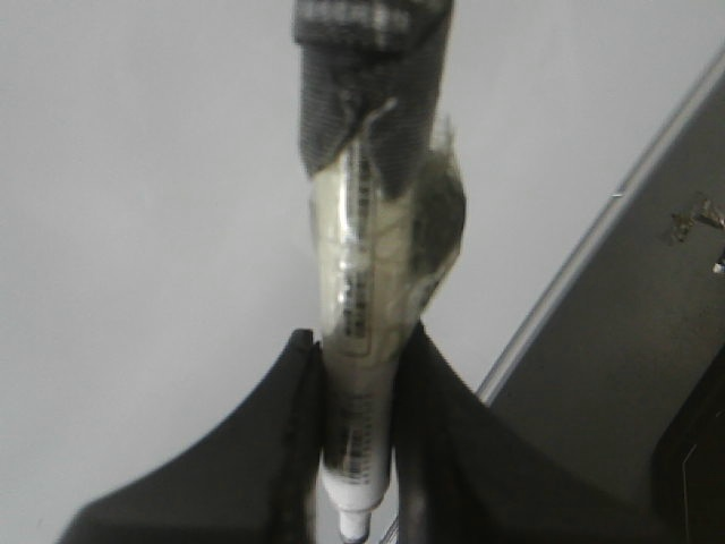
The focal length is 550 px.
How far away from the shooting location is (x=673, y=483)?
2.645ft

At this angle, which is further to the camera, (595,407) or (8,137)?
(595,407)

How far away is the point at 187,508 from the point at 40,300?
15.4 cm

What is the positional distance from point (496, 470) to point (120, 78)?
157 millimetres

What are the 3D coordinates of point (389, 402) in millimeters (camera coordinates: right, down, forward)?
(5, 29, 104)

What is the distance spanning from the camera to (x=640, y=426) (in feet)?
2.91

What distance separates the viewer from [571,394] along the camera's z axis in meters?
0.92

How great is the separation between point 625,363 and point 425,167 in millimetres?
942

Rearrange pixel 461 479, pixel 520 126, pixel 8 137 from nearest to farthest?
pixel 461 479
pixel 8 137
pixel 520 126

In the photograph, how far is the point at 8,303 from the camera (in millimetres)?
178

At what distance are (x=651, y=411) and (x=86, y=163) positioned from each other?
93.5cm

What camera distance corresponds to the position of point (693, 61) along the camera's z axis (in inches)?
12.39

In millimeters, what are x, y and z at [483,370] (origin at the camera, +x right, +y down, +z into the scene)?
(70, 72, 323)

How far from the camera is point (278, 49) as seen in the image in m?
0.19

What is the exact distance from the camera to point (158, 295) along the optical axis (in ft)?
0.67

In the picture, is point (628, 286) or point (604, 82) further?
point (628, 286)

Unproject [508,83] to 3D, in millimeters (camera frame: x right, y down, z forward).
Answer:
(65, -73, 250)

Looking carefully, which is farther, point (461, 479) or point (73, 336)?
point (73, 336)

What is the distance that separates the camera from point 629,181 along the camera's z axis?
12.75 inches

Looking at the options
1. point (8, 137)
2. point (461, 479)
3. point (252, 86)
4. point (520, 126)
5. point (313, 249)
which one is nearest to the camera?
point (461, 479)

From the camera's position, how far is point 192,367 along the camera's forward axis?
8.72 inches

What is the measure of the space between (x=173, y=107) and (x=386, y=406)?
0.13 metres
